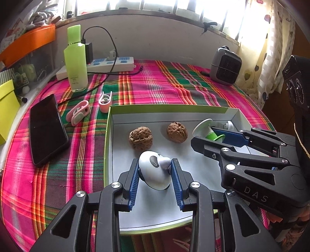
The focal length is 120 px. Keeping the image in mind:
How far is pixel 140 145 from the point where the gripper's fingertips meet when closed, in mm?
25

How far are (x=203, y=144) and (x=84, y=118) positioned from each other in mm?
181

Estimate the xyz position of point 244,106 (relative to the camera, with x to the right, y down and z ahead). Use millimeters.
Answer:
(285, -82, 295)

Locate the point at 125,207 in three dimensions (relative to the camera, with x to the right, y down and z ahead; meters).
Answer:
(-0.019, 0.049, 0.065)

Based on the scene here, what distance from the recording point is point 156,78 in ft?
0.945

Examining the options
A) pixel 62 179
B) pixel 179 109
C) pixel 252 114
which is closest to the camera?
pixel 62 179

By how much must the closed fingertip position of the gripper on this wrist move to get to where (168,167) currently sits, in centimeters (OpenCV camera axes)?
(1.4, 0.0, -1.6)

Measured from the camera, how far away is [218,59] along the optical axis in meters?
0.302

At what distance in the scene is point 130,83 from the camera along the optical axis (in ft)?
0.817

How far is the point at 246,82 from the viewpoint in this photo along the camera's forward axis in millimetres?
520

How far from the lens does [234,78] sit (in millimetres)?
333

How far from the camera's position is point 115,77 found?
0.269 meters

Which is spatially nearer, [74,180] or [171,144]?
[74,180]

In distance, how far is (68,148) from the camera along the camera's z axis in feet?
0.443

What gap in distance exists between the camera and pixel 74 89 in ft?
0.700

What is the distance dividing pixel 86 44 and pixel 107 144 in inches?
12.80

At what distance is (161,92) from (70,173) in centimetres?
22.3

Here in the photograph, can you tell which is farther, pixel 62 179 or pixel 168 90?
pixel 168 90

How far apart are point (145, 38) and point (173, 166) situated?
0.505 m

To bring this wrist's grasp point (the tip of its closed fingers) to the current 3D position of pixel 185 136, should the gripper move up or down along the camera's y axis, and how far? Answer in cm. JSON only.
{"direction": "up", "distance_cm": 2.8}

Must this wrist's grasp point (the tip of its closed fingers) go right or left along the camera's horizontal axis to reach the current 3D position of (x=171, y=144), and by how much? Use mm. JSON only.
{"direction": "right", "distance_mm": 23}

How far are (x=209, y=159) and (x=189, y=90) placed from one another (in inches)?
7.35

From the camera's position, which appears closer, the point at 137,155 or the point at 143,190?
the point at 143,190

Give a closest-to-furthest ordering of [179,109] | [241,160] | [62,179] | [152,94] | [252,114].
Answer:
1. [241,160]
2. [62,179]
3. [179,109]
4. [152,94]
5. [252,114]

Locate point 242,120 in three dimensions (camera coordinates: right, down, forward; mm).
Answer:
(173, -23, 191)

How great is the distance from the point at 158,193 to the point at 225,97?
0.314 meters

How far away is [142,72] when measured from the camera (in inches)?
12.35
